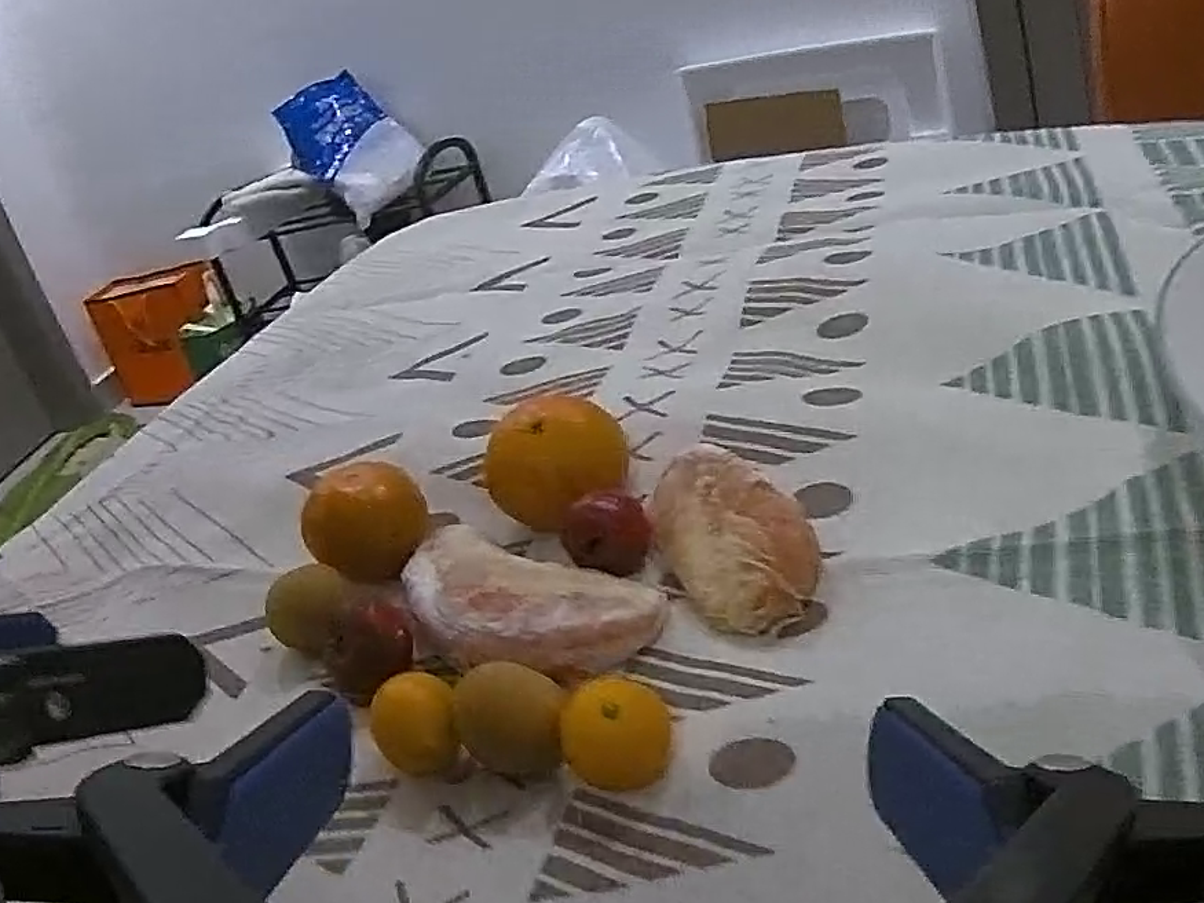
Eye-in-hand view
Viewed upside down, would the small orange at (618, 731) look higher in the photo than the dark red fruit at (603, 532)? Yes.
If this photo were flipped upside down, would the small orange at (618, 731) appear below the dark red fruit at (603, 532)? No.
